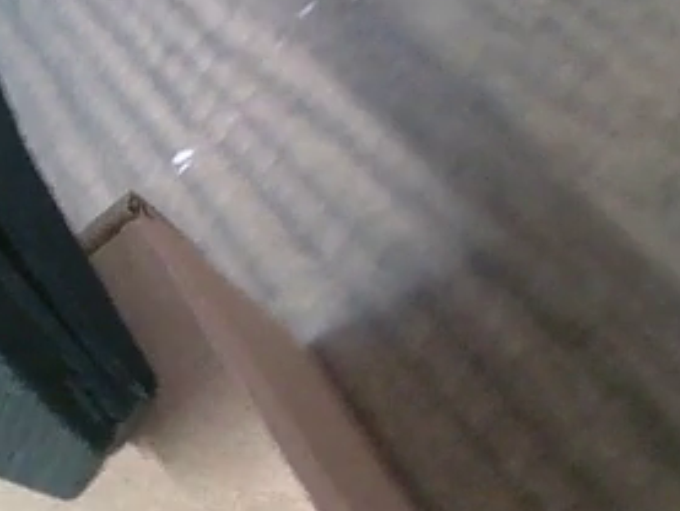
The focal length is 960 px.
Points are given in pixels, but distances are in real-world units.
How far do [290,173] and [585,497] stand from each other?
0.287 ft

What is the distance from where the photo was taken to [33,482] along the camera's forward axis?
109 mm

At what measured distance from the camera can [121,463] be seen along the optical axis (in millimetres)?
121

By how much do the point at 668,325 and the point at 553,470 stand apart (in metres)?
0.03

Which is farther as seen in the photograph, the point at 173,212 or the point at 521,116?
the point at 173,212

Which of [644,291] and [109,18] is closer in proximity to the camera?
[644,291]

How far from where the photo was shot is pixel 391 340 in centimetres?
17.1

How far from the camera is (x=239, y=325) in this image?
0.451ft

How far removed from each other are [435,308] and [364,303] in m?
0.02

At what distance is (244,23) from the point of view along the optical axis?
21.4 cm

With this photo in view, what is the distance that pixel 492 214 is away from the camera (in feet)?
0.53

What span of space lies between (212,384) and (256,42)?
0.11 m

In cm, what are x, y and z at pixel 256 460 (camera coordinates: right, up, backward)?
(-1.0, -2.5, -11.4)

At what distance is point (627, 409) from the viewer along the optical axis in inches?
5.49

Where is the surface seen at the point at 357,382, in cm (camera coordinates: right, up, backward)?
(0.3, -2.3, -17.5)

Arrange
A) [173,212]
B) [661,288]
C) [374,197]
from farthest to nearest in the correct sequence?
[173,212], [374,197], [661,288]

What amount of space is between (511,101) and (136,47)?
0.12 metres

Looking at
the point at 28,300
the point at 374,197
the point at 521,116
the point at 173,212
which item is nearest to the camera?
the point at 28,300

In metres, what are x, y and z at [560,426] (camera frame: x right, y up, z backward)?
(0.033, -0.026, -0.146)

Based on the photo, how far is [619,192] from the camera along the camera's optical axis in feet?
0.48

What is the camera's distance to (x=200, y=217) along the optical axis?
0.705 feet

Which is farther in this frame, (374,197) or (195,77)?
(195,77)
